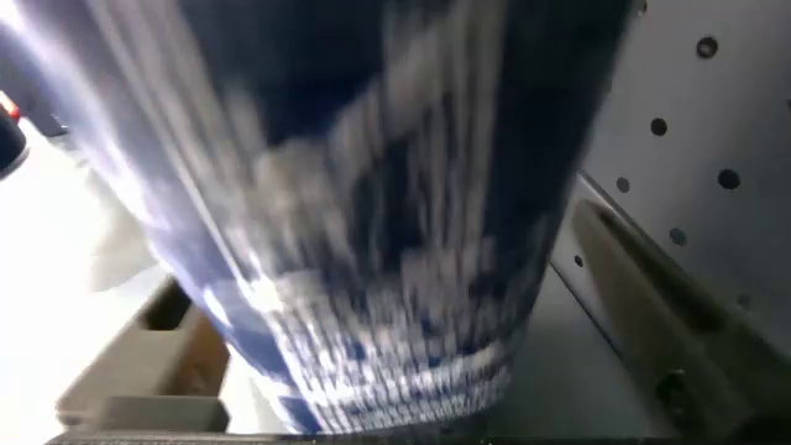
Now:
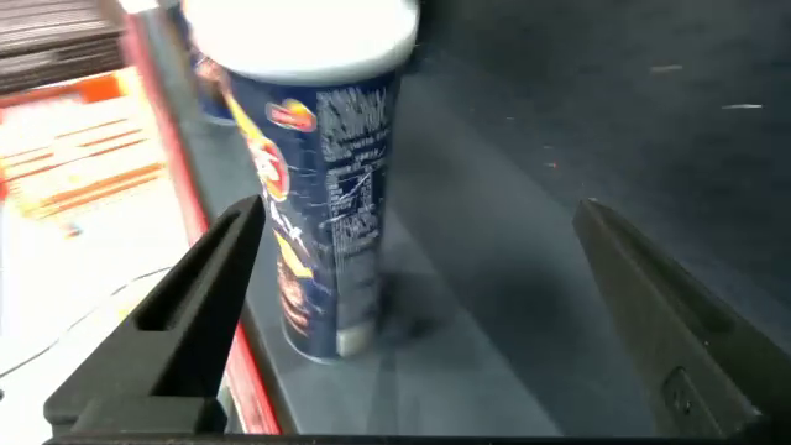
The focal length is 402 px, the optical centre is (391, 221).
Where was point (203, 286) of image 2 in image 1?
on the gripper
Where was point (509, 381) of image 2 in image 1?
out of view
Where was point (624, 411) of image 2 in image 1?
out of view
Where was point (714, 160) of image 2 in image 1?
out of view
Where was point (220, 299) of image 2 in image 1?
on the gripper
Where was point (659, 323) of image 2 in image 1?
on the gripper
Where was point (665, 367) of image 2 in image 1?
on the gripper
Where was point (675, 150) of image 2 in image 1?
out of view
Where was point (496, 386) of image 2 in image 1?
out of view
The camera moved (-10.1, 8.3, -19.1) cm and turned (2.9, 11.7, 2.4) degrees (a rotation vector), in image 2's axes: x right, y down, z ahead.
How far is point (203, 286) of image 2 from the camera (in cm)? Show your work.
Match in image 1: it moves with the camera, so can't triangulate
Estimated depth ≈ 8.7 cm
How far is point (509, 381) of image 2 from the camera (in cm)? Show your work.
Match in image 1: out of view, so can't triangulate
Estimated depth ≈ 27.6 cm
